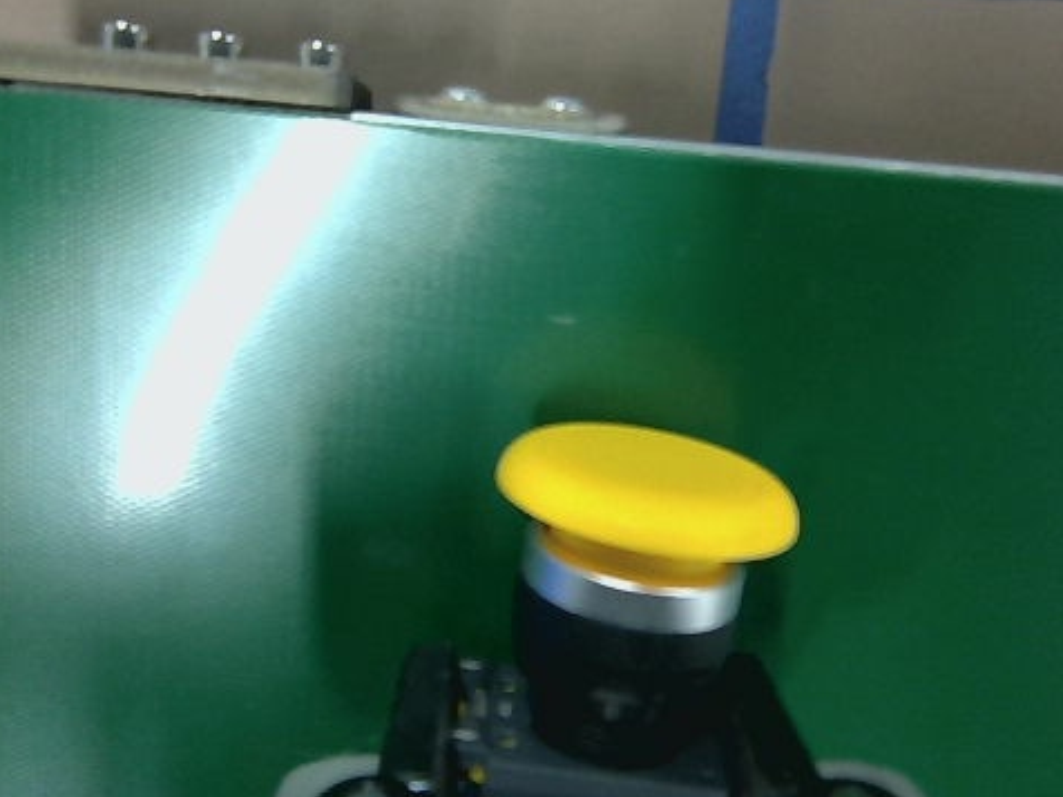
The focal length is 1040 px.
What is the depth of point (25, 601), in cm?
15.7
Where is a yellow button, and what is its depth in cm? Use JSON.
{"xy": [673, 496], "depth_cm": 13.7}
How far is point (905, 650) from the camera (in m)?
0.158
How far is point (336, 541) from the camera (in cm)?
15.7
